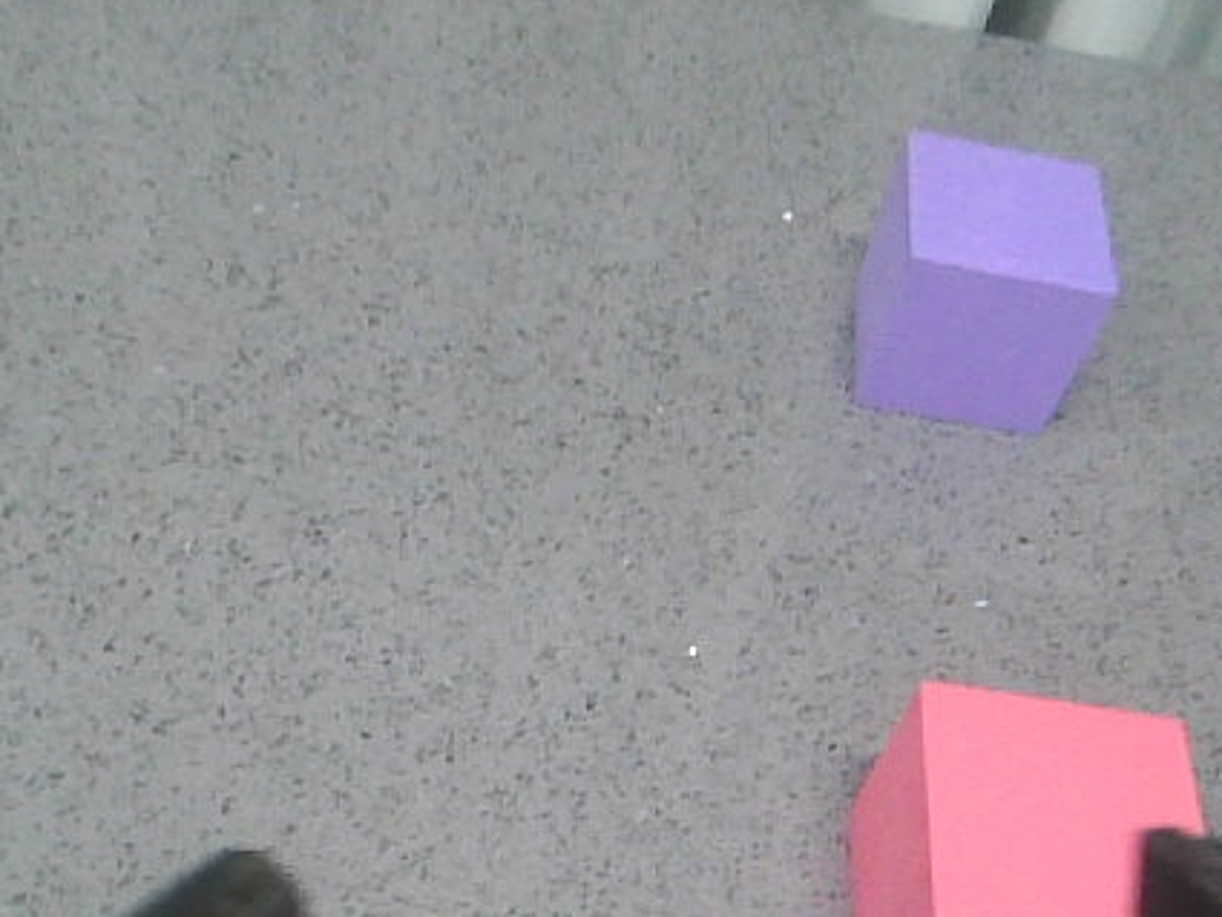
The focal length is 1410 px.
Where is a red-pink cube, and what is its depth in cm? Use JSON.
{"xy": [1004, 812], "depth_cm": 28.8}
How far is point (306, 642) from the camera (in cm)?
35.1
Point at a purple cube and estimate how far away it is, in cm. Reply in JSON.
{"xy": [990, 286], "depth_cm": 39.7}
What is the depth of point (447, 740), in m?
0.34
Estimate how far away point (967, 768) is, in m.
0.29
